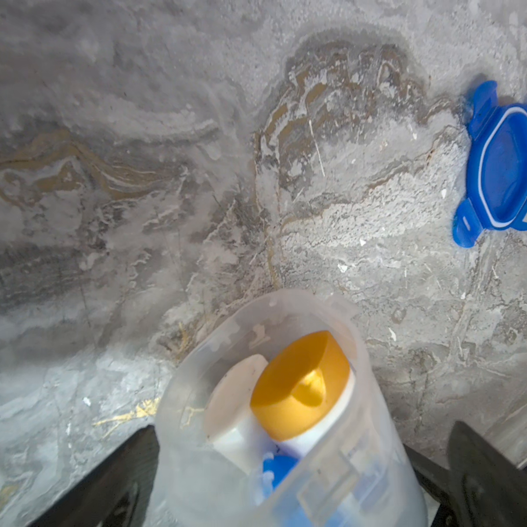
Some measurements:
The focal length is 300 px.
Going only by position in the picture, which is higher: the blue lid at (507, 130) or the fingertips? the blue lid at (507, 130)
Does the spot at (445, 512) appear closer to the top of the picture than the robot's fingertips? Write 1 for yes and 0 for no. 0
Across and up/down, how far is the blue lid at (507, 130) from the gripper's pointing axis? 15.3 cm to the right / 7.6 cm up
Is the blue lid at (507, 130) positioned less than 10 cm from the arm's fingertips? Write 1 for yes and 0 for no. 0
